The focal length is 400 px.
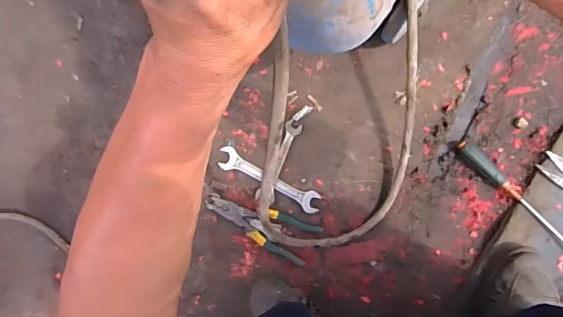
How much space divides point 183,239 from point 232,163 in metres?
0.43

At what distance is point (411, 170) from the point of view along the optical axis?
0.66 m

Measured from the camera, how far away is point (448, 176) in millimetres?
656

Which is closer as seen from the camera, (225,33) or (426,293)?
(225,33)

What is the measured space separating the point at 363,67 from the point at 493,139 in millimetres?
234

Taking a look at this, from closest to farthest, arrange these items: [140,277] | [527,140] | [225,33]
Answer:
[225,33]
[140,277]
[527,140]

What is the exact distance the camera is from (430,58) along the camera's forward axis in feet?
2.17

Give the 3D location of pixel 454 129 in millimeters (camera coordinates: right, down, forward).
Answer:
(278, -45, 656)

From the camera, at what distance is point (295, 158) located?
692mm

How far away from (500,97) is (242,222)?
1.517 feet

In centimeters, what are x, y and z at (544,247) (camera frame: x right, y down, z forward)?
(40.0, 13.6, 61.4)

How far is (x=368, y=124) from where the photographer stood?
2.215 feet

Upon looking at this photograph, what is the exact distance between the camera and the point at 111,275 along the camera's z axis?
271 millimetres

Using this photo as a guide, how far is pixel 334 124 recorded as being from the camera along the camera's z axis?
0.69m

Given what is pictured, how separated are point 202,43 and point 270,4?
3.3 cm

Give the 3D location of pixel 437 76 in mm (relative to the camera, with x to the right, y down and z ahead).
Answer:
(250, -130, 659)

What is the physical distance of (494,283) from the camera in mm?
600

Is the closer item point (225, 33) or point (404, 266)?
point (225, 33)

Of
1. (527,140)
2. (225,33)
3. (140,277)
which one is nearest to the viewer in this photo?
(225,33)

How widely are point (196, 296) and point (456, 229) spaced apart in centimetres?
46.4

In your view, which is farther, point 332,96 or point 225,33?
point 332,96

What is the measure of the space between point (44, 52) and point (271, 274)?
578 millimetres

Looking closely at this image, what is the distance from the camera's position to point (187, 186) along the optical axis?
0.25 m
